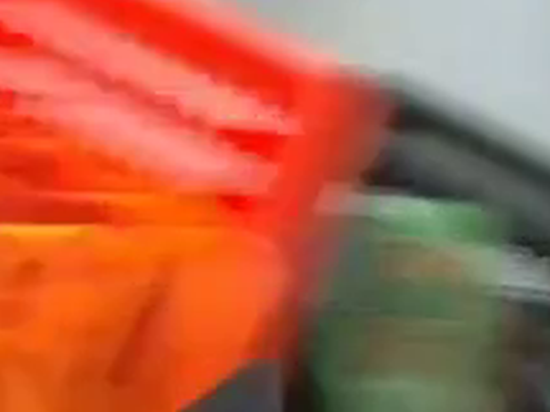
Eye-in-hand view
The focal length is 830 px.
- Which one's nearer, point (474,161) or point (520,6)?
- Point (474,161).
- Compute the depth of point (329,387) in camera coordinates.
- Around 0.212 metres.
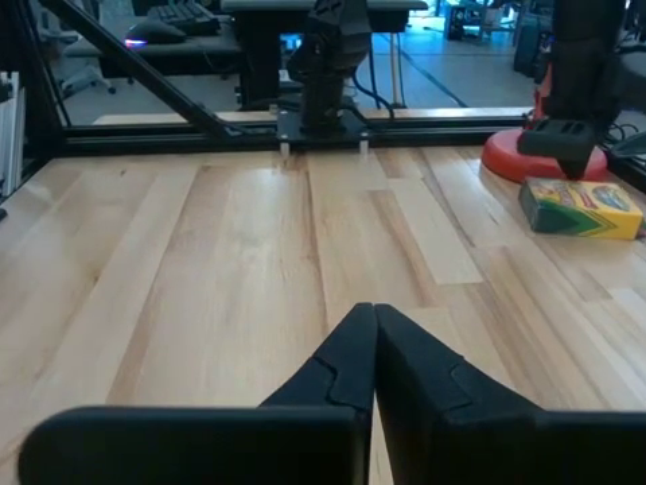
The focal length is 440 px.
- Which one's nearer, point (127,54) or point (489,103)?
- Point (127,54).
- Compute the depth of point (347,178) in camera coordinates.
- Around 0.531 metres.
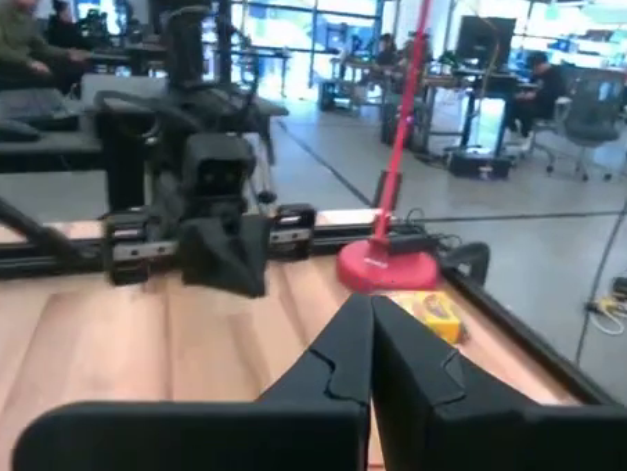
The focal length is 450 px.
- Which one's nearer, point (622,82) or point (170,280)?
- Point (170,280).
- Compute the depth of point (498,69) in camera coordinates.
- Around 4.268 metres.
